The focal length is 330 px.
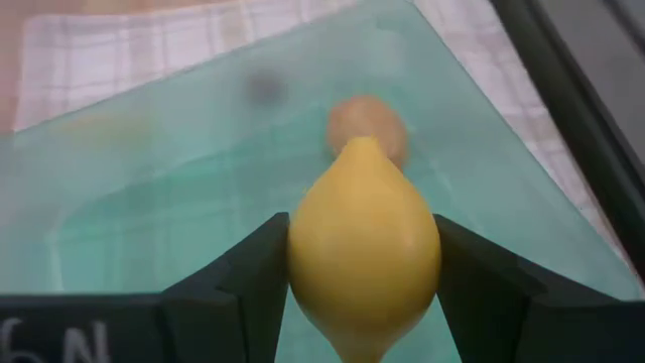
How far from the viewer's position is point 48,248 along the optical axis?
0.640ft

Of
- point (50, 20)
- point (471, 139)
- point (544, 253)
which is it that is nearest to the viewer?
point (544, 253)

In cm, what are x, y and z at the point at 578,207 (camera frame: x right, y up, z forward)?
(16.2, -1.8, 20.3)

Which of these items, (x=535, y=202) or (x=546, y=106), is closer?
(x=535, y=202)

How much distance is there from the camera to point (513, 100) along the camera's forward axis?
0.240 m

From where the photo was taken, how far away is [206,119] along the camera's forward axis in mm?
229

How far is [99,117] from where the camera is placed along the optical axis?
229 mm

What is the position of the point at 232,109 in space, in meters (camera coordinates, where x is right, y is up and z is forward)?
(-0.064, 0.049, 0.232)

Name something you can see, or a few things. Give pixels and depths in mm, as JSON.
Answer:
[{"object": "lemon", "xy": [363, 237], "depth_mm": 82}]

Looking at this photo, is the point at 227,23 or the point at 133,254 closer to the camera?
the point at 133,254

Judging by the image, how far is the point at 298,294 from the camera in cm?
8.9

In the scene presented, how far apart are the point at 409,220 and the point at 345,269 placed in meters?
0.021

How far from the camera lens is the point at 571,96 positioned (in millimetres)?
219

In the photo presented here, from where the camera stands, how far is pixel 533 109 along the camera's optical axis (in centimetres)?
23.4

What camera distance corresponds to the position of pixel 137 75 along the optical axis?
0.241 m

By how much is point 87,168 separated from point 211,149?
0.276 ft

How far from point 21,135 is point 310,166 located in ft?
0.659

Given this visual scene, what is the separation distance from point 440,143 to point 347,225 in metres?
0.157
